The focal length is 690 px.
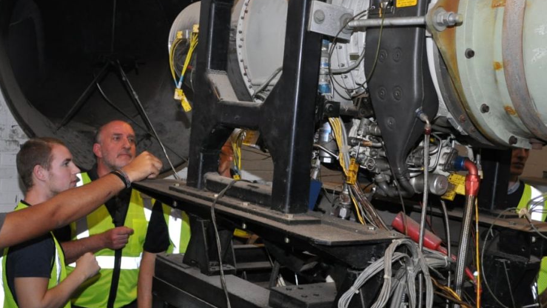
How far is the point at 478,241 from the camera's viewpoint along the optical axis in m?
1.59

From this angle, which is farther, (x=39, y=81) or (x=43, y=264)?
(x=39, y=81)

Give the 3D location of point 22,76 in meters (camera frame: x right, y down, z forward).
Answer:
(-1.29, -0.40, 3.60)

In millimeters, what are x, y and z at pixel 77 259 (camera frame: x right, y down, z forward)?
(-866, 466, 3056)

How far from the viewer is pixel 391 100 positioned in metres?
1.57

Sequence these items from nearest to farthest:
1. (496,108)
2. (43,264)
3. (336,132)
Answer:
1. (496,108)
2. (336,132)
3. (43,264)

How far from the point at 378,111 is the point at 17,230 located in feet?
4.51

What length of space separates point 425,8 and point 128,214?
2153 millimetres

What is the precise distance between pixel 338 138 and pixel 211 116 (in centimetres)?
34

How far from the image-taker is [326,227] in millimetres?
1513

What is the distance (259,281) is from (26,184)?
119 centimetres

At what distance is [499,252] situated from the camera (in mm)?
1655

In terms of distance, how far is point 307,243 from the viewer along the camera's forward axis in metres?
1.44

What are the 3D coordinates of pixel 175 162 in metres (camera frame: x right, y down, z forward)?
(-0.51, 0.04, 3.64)

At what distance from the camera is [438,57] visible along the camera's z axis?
152 centimetres

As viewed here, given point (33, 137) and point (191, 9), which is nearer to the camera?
point (191, 9)

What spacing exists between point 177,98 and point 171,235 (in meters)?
1.20

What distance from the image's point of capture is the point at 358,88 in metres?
1.71

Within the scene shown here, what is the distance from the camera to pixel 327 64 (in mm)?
1734

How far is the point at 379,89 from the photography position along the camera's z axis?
1601mm

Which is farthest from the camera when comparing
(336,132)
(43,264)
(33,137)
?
(33,137)

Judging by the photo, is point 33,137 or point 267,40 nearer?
point 267,40

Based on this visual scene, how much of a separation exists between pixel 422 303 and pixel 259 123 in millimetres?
561
